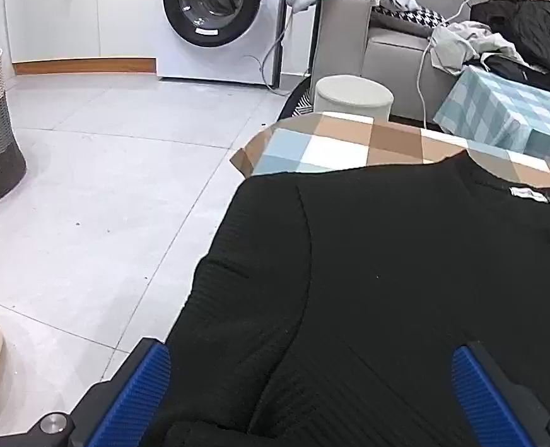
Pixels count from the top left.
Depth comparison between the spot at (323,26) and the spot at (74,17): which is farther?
The spot at (74,17)

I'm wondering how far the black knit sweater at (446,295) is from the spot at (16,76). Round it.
Approx. 3.2 m

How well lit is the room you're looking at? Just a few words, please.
Brightly lit

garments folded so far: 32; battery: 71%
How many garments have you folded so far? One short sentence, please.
I've folded 32 garments so far.

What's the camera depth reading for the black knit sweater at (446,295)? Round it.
Approx. 0.3 m

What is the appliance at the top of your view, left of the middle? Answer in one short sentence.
It's a white front-loading washing machine.

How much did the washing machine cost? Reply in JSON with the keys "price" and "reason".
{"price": null, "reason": "The photo doesn't show what the washing machine cost, so I can't tell."}

